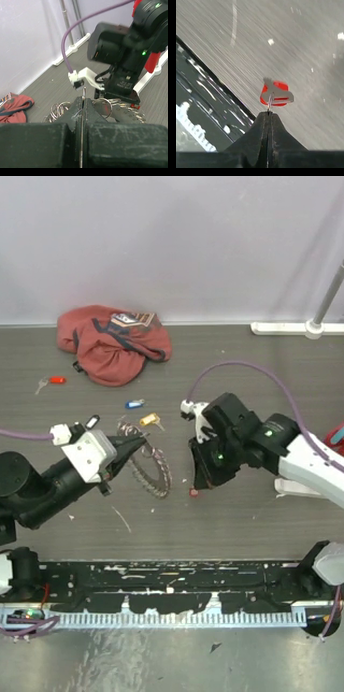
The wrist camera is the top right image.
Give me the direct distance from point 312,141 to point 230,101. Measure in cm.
Close to 15.9 cm.
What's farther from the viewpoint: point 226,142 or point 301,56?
The more distant is point 226,142.
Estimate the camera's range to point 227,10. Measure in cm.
About 36.0 cm from the camera.
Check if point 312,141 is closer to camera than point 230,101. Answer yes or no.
yes
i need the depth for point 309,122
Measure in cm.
Somewhere near 33.3 cm.
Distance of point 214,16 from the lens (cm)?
37.2 cm, roughly.
